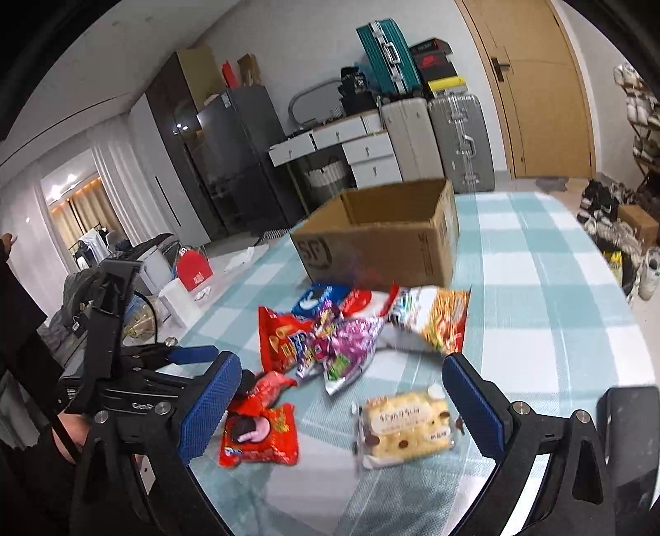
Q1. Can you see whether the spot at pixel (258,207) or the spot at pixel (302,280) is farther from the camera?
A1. The spot at pixel (258,207).

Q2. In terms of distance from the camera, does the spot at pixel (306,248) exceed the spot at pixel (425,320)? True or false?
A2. True.

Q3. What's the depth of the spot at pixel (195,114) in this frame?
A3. About 179 centimetres.

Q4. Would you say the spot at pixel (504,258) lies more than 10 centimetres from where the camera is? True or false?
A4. True.

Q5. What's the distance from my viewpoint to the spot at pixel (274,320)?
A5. About 27 centimetres.

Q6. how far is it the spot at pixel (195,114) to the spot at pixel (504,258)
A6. About 281 centimetres.

